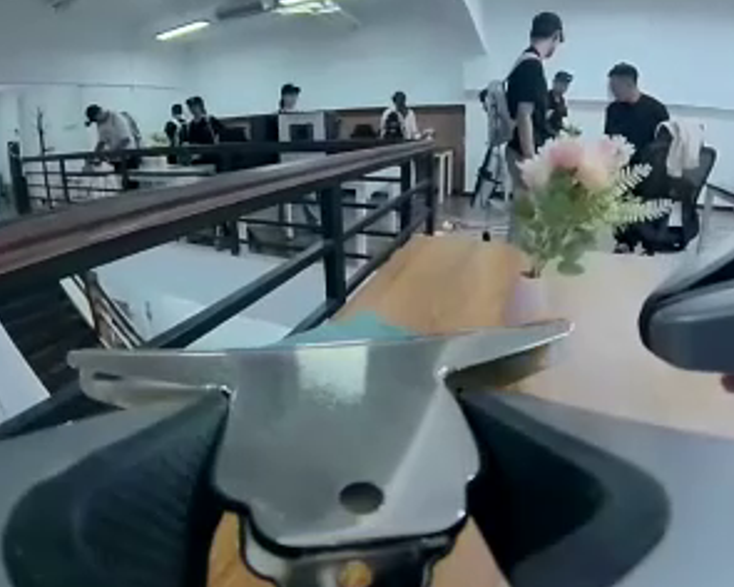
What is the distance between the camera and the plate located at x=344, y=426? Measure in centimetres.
Around 11 centimetres.
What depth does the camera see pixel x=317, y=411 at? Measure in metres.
Somewhere near 0.11 metres.
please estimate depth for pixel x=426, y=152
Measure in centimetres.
The camera is 174 centimetres from pixel x=426, y=152.
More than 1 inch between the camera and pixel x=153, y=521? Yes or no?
yes
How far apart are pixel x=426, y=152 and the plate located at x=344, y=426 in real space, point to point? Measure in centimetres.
It comes to 181 centimetres.
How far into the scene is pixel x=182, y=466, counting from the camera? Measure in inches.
Somewhere near 4 inches.
